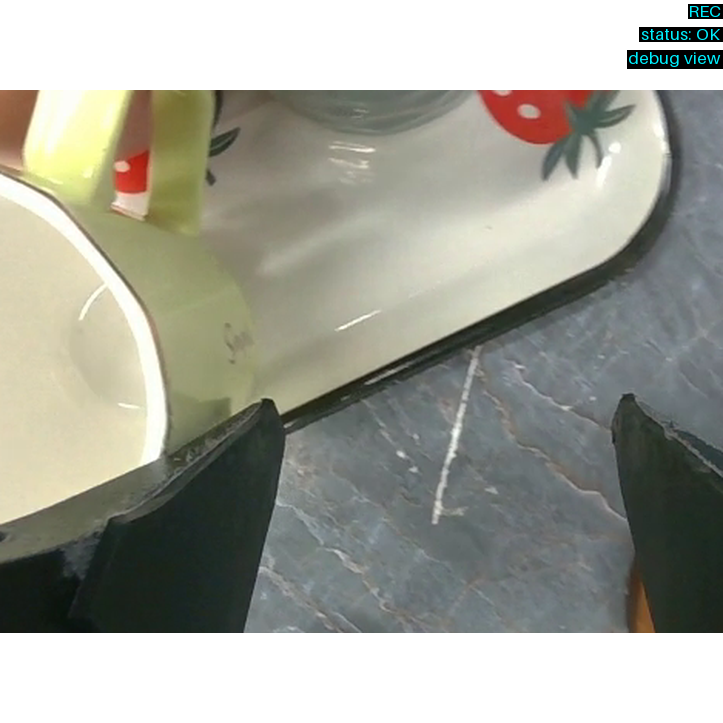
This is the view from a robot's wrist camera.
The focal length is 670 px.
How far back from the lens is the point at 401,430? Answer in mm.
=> 235 mm
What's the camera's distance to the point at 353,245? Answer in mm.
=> 224 mm
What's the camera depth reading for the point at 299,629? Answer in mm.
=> 247 mm
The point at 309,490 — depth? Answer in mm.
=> 240 mm
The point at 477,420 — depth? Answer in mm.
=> 233 mm
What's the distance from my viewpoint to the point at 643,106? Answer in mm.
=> 204 mm
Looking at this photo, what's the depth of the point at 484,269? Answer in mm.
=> 221 mm
